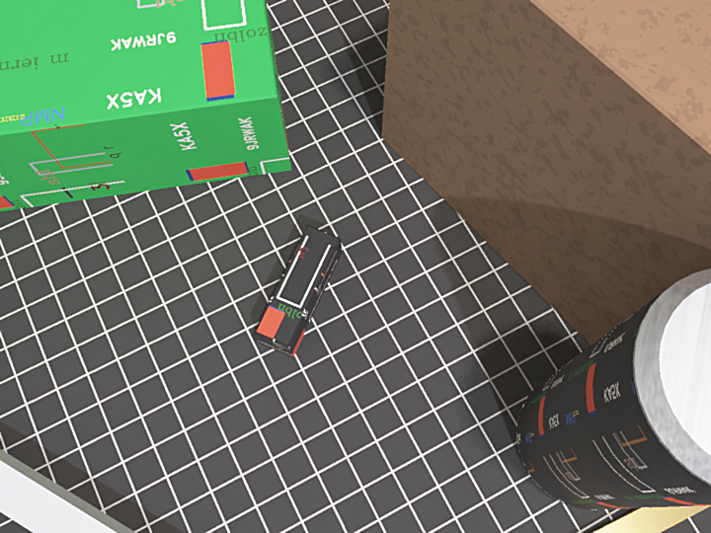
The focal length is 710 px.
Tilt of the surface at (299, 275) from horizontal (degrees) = 0
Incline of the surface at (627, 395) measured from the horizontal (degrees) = 90
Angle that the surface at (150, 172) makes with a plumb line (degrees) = 0
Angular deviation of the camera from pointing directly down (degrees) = 20
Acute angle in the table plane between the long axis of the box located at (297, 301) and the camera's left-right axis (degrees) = 67
